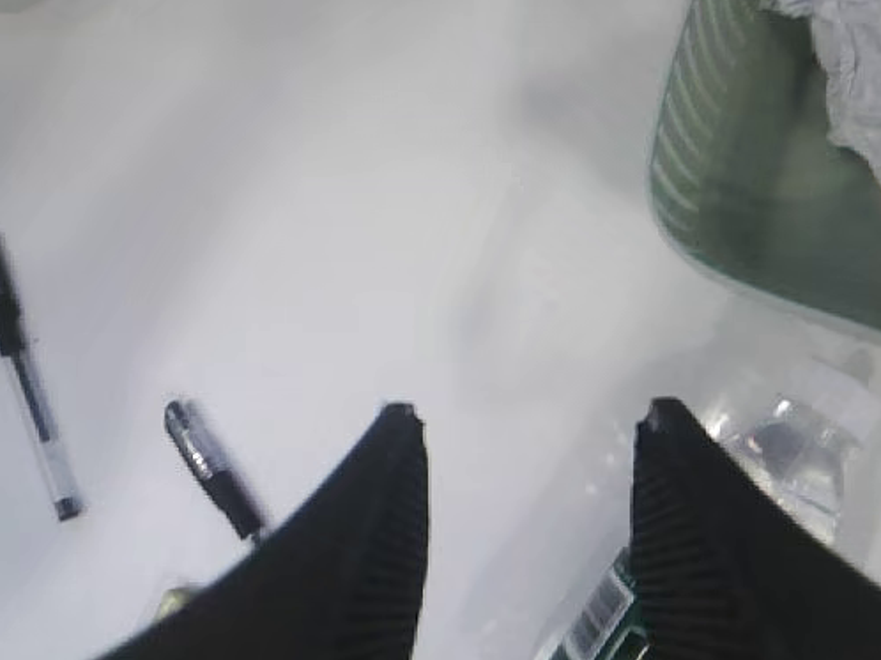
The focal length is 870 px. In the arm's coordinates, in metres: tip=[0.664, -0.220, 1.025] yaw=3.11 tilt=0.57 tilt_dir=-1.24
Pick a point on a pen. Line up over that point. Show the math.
Pen: at (0, 299)
Where the gripper would land: (647, 366)
Offset right in the picture ≈ -0.305 m
Offset up in the picture ≈ 0.032 m
Picture right, in the arm's axes = (cos(yaw), sin(yaw)) = (cos(3.11), sin(3.11)) = (-1.000, 0.032)
Picture up, in the arm's axes = (-sin(yaw), cos(yaw)) = (-0.032, -1.000)
Move = offset right × picture right + offset up × picture up = -0.305 × (-1.000, 0.032) + 0.032 × (-0.032, -1.000) = (0.304, -0.042) m
Target = tip + move = (0.664, -0.220) + (0.304, -0.042) = (0.968, -0.262) m
Length of the move = √(0.304² + (-0.042)²) = 0.307 m
Lined up already (within 0.02 m)? 0.307 ≥ 0.02, so no
